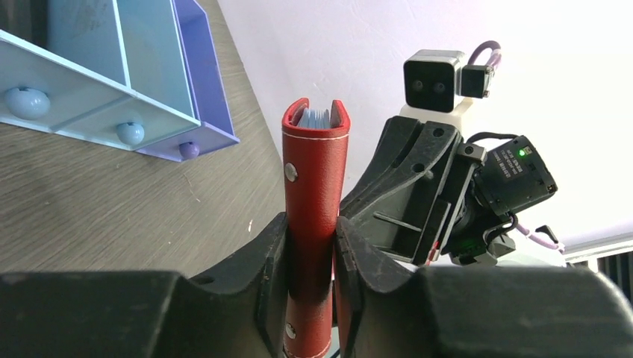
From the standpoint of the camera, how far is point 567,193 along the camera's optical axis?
75.2 cm

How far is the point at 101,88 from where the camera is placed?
0.631ft

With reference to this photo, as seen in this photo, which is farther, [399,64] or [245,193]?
[399,64]

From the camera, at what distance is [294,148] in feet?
0.325

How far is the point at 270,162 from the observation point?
67.1 cm

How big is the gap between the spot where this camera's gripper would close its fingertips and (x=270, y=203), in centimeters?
46.0

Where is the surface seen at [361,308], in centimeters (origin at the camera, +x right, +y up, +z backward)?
(0.8, -2.4, -5.9)

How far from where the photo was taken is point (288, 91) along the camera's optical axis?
0.719 metres

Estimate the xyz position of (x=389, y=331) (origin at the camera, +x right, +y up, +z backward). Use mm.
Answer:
(11, -24, -51)

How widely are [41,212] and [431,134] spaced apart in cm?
26.5

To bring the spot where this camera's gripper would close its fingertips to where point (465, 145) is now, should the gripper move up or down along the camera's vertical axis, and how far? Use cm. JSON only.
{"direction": "up", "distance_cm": 4.3}

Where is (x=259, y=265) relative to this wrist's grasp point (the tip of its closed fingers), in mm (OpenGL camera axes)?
(-12, -4, 64)

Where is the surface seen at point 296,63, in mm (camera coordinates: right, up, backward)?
(-43, 253, -697)

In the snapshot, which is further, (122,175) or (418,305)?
(122,175)

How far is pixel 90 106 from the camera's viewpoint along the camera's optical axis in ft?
0.684

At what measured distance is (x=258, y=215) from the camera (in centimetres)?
53.6

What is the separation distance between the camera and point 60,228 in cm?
21.5

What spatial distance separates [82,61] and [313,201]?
21.5cm

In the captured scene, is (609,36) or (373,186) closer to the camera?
(373,186)

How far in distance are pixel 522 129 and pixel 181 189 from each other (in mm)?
716

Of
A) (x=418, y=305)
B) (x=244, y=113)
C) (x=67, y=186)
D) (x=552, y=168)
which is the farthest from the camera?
(x=552, y=168)

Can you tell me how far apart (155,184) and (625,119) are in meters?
0.911

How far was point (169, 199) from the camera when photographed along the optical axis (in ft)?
1.085

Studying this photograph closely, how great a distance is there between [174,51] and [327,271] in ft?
0.868

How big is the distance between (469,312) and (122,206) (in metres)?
0.299

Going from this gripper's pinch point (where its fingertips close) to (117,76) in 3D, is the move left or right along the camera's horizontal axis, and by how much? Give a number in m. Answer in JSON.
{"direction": "left", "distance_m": 0.127}

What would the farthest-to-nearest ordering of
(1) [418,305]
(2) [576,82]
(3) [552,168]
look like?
(3) [552,168] → (2) [576,82] → (1) [418,305]
